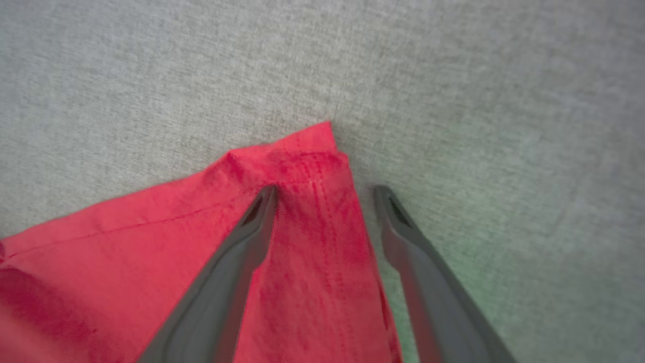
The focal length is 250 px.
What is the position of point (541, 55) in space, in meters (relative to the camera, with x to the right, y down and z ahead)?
(0.071, -0.039, 0.074)

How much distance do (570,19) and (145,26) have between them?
0.477 feet

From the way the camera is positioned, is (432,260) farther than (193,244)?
No

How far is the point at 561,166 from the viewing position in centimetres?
7.9

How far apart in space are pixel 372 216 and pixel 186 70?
0.087 metres

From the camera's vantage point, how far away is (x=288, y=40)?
0.083m

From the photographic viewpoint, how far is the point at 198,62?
8.9 centimetres

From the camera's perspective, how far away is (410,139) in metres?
0.084

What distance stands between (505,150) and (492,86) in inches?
0.85

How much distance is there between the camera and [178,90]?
0.301 ft

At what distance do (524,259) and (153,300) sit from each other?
155 mm

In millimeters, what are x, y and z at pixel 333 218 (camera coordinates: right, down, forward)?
(5, 14, 90)

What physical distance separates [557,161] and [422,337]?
0.240ft

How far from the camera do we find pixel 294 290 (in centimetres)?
9.7

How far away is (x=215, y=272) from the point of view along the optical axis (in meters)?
0.066

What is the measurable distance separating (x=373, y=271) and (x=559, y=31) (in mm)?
101

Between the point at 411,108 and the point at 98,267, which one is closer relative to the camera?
the point at 411,108

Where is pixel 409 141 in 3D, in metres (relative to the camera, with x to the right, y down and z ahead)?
(0.031, -0.013, 0.084)

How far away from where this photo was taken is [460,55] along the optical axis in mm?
77

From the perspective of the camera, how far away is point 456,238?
0.088m
